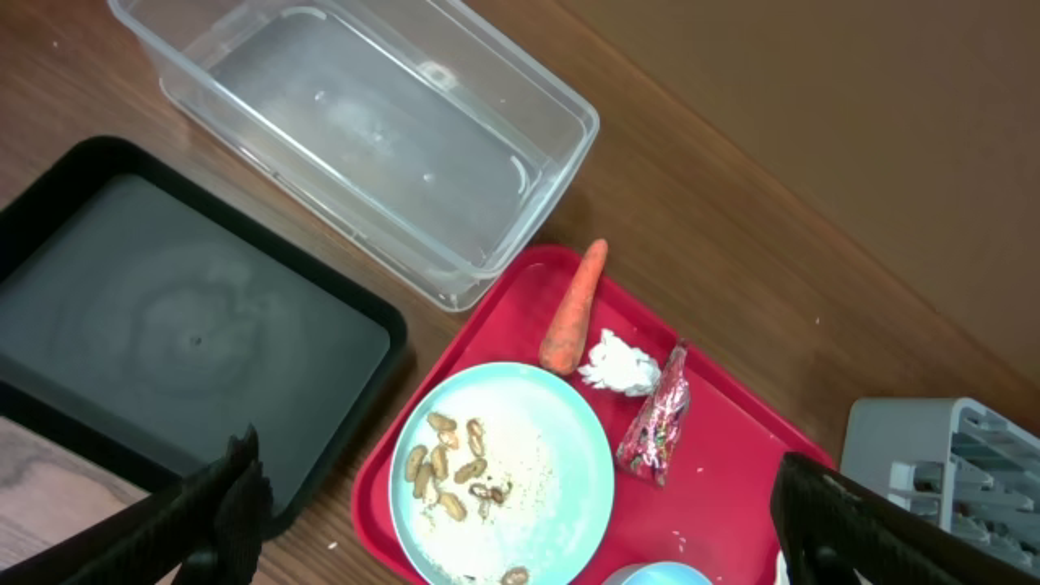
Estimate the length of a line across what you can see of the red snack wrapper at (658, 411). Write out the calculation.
Real size ≈ 13.0 cm
Opposite edges: (638, 474), (681, 340)
Size in pixels = √((681 − 638)² + (474 − 340)²) = 141 px
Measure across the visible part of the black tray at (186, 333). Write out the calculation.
Real size ≈ 19.6 cm
Opposite edges: (92, 459), (244, 216)
Size in pixels = √((244 − 92)² + (459 − 216)²) = 287 px
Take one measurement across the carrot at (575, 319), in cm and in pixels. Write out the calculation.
Real size ≈ 12.4 cm
Opposite edges: (551, 371), (607, 251)
Size in pixels = √((607 − 551)² + (371 − 251)²) = 132 px
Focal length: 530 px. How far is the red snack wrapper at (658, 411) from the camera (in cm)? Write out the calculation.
Depth = focal length × real size ÷ size in pixels = 530 × 13.0 ÷ 141 = 48.9 cm
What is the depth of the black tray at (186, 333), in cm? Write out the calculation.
Depth = focal length × real size ÷ size in pixels = 530 × 19.6 ÷ 287 = 36.2 cm
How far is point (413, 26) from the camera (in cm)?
47.6
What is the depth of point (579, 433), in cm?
45.3
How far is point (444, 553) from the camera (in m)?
0.402
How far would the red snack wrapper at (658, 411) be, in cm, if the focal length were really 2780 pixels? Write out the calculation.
Depth = focal length × real size ÷ size in pixels = 2780 × 13.0 ÷ 141 = 256.3 cm
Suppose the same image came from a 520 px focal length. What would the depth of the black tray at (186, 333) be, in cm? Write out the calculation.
Depth = focal length × real size ÷ size in pixels = 520 × 19.6 ÷ 287 = 35.5 cm
